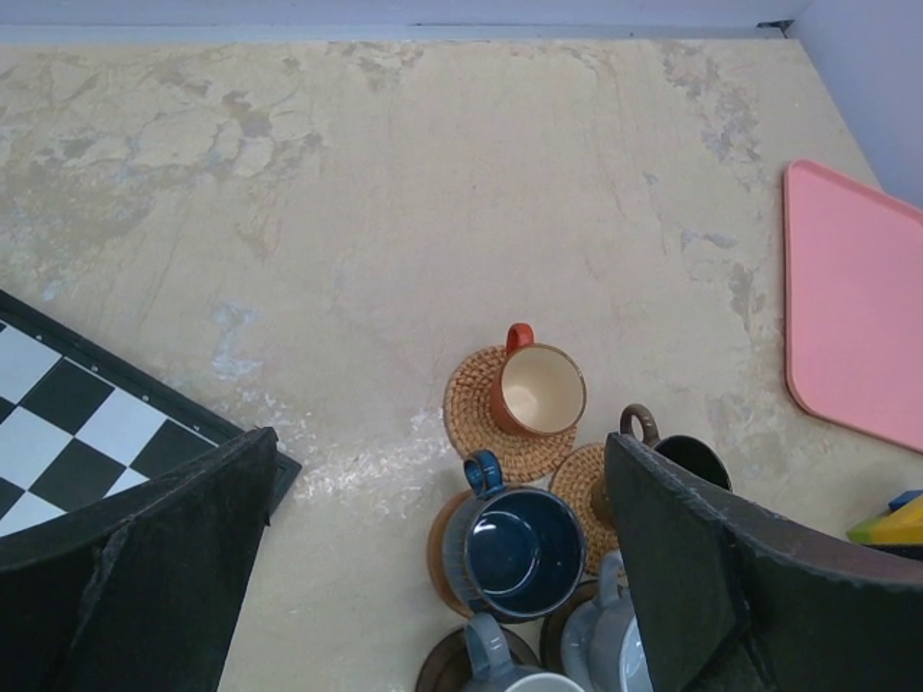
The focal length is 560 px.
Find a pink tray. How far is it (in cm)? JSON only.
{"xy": [854, 238], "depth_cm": 62.2}
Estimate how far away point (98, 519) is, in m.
0.085
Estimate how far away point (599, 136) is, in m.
0.561
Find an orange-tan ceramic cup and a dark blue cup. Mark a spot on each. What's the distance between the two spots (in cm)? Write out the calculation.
Orange-tan ceramic cup: pixel (540, 388), depth ≈ 38.1 cm
Dark blue cup: pixel (514, 547), depth ≈ 38.7 cm
Offset across the image ≈ 11.1 cm
Depth offset = 38.7 − 38.1 = 0.6 cm
Straight-line distance = √(offset across the image² + depth offset²) = √(11.1² + 0.6²) = 11.1 cm
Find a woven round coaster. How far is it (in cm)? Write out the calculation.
Position in the image: (571, 483)
Edge pixels: (574, 451), (592, 572)
Span in pixels = √((592 − 574)² + (572 − 451)²) = 122 px
Real span ≈ 8.8 cm
Depth = focal length × real span ÷ span in pixels = 560 × 8.8 ÷ 122 = 40.4 cm
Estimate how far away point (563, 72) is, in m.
0.577
